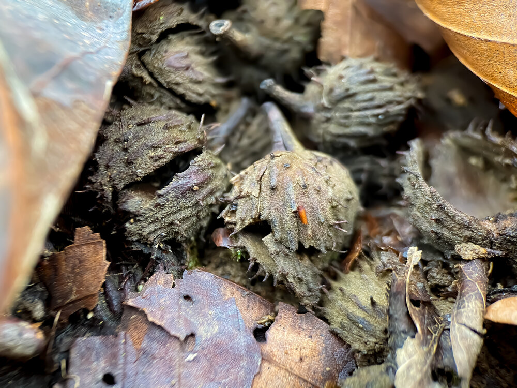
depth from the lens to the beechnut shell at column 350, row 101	9.0 cm.
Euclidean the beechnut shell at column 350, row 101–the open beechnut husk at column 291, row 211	2.6 cm.
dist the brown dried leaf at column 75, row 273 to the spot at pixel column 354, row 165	5.3 cm.
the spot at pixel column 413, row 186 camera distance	8.2 cm.
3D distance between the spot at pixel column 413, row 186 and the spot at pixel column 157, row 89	4.4 cm.
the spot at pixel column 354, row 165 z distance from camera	9.7 cm.
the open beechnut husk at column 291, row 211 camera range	7.7 cm.
